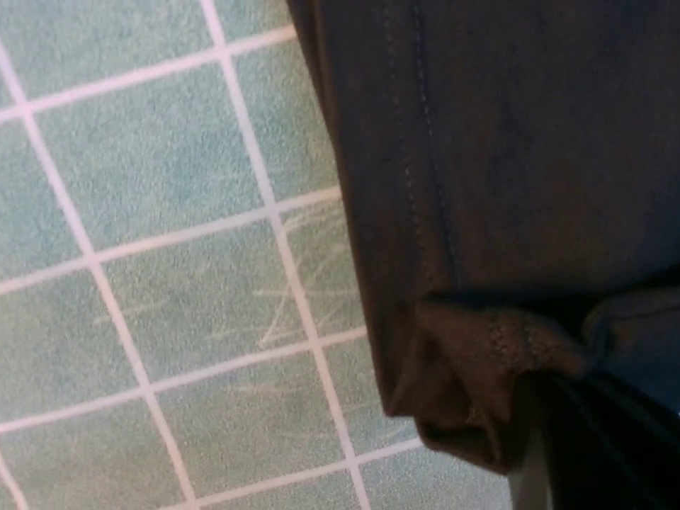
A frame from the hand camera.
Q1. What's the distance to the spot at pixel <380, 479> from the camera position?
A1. 0.19 m

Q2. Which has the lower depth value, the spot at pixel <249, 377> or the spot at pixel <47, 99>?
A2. the spot at pixel <47, 99>

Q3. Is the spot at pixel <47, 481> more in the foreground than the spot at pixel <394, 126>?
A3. nope

